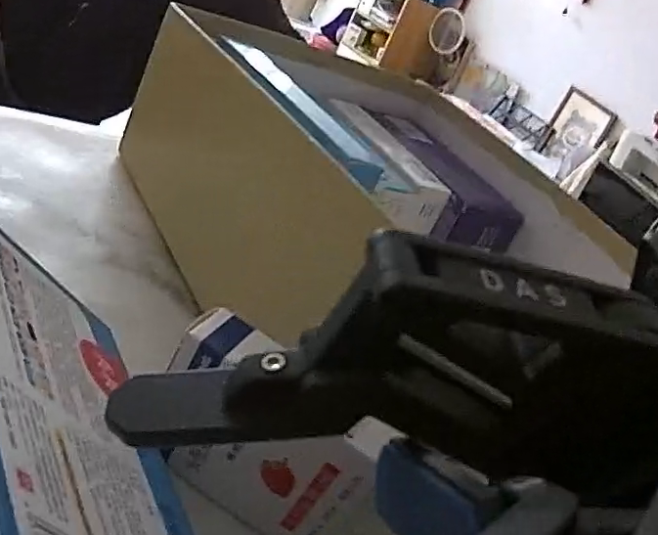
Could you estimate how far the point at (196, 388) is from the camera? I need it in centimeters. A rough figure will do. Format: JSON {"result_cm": 15}
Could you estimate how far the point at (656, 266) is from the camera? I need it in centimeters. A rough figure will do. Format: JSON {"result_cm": 22}
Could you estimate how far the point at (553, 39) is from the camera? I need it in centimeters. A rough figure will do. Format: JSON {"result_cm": 300}
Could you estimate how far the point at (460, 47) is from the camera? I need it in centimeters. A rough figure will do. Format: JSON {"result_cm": 342}
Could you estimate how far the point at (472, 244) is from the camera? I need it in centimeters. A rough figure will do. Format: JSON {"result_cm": 48}
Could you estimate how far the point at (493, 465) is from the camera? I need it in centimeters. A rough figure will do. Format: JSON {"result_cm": 15}
